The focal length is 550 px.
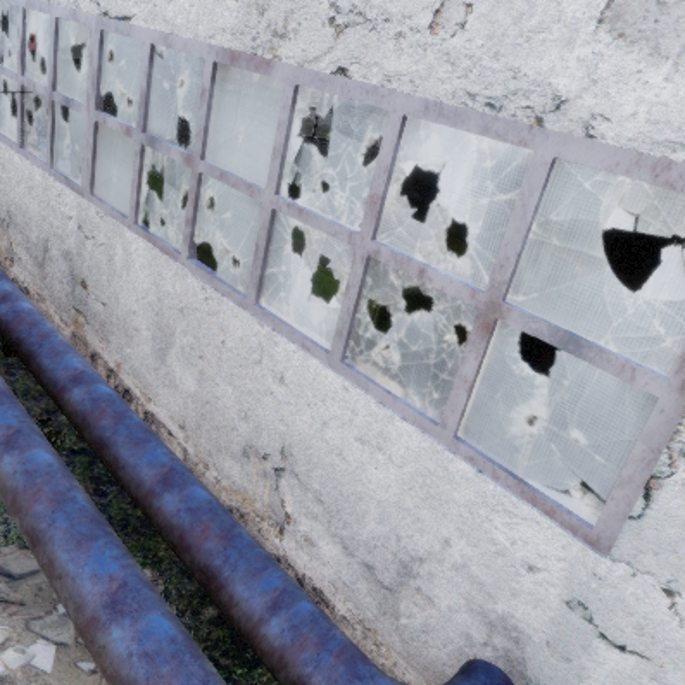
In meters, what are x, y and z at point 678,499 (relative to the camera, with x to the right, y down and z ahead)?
(2.03, 0.94, 3.34)

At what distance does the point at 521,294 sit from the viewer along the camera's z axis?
29.9 ft

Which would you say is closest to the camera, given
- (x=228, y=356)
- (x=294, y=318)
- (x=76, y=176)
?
(x=228, y=356)

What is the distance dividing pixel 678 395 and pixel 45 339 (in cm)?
706

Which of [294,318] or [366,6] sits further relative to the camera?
[294,318]

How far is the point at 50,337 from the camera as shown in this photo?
7286mm

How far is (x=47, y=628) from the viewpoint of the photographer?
5.11 metres

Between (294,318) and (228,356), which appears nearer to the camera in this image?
(228,356)

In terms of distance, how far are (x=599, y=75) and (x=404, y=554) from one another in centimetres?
403

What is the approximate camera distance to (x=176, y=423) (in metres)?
7.34

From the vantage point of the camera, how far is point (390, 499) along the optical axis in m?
4.97

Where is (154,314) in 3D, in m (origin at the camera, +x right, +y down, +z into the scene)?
(-2.44, -0.39, 7.28)

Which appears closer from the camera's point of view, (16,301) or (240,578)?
(240,578)

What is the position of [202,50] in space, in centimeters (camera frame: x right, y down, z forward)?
(-149, -313, 575)

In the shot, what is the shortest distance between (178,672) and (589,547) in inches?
114

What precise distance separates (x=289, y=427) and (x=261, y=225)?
6.85ft

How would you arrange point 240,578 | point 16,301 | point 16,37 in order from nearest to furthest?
1. point 240,578
2. point 16,301
3. point 16,37

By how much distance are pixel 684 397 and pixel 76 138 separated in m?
18.7

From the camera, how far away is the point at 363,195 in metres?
11.5

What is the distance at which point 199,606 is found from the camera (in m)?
5.88

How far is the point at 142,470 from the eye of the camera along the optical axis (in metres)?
5.65

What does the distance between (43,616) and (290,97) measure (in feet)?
17.1

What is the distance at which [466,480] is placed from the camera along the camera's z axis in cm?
438
